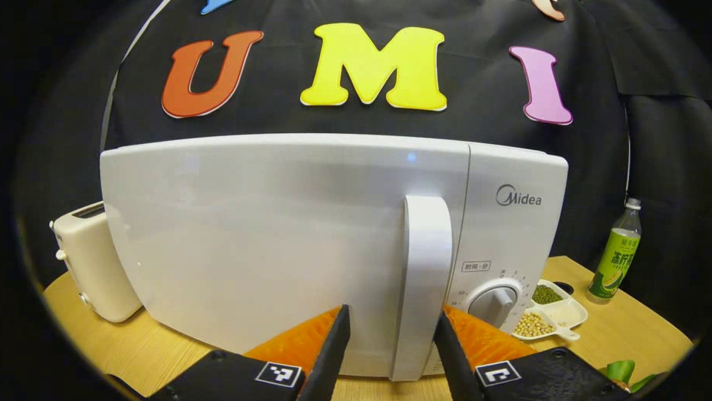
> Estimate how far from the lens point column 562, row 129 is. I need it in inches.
18.7
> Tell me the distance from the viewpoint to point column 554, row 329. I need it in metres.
0.191
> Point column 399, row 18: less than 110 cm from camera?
yes
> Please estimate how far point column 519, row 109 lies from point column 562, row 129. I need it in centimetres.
15.8
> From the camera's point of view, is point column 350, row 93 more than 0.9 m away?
no
